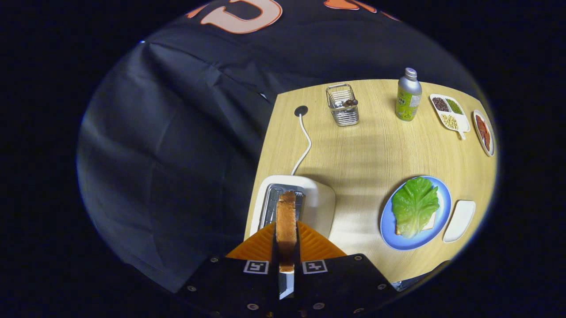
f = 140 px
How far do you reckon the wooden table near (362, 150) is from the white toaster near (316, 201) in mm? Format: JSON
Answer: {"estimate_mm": 228}
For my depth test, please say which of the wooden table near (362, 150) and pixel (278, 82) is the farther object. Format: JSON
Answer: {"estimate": "pixel (278, 82)"}
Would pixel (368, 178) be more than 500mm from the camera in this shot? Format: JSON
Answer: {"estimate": false}
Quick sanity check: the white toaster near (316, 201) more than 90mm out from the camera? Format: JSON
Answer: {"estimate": true}
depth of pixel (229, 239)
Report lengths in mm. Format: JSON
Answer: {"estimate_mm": 609}
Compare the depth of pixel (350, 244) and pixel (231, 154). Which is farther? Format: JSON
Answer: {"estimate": "pixel (231, 154)"}
